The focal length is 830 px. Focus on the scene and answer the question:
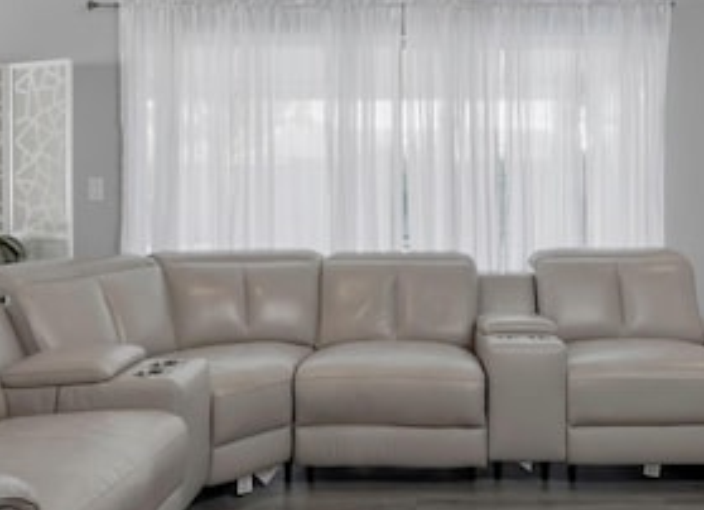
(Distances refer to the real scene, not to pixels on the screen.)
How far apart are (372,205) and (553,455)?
165 centimetres

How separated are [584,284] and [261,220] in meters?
1.67

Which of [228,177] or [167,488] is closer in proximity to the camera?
[167,488]

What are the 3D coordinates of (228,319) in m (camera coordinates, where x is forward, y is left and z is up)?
(4.03, 0.61, -0.31)

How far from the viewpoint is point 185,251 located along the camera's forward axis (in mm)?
4456

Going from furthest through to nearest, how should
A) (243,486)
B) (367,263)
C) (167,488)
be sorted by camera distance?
(367,263)
(243,486)
(167,488)

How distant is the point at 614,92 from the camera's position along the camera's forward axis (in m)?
4.71

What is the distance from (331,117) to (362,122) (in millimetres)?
169

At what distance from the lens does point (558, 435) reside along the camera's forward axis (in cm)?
359

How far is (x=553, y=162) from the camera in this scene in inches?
185

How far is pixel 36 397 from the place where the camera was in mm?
2818

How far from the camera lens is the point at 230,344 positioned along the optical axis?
3.97m

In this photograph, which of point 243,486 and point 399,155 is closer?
point 243,486

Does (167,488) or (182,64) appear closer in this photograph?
(167,488)

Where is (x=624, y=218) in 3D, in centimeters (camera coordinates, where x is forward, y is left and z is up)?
(477, -145, 21)

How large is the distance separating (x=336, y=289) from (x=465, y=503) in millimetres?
1215

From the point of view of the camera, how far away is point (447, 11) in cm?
459

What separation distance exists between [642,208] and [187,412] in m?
2.93

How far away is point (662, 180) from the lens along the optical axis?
4785mm

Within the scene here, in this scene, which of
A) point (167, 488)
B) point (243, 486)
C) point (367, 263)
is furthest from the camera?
point (367, 263)

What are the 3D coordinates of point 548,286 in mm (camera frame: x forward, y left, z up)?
(4250, -936, -143)

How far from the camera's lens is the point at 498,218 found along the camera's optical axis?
470 centimetres

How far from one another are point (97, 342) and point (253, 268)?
3.37 feet
